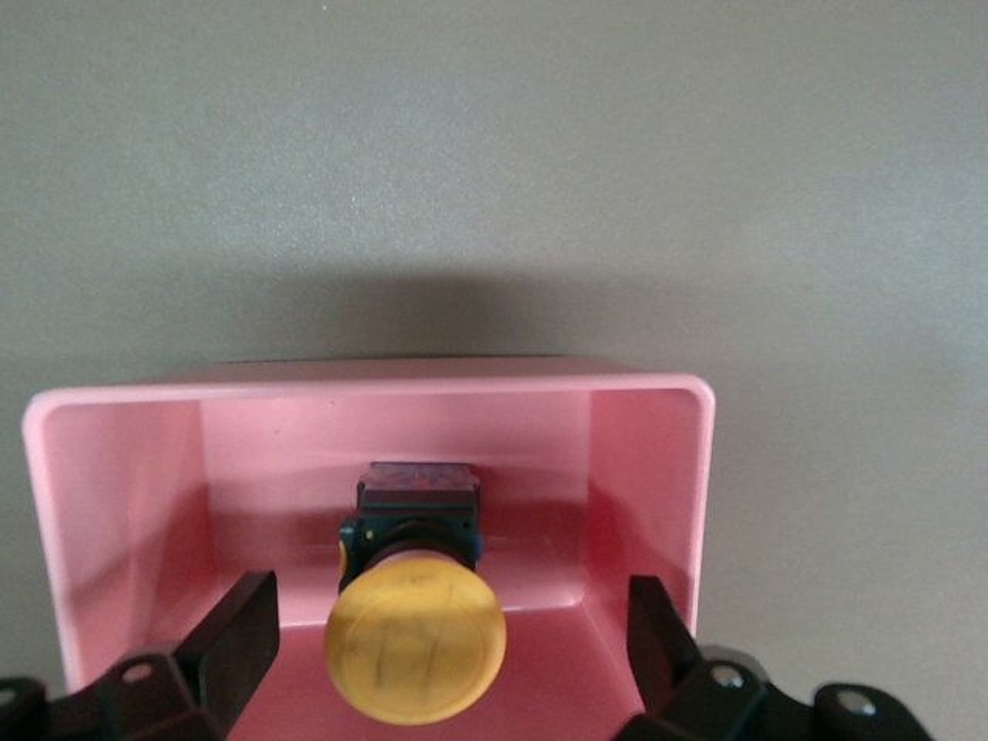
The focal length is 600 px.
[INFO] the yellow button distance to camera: 12.3 cm
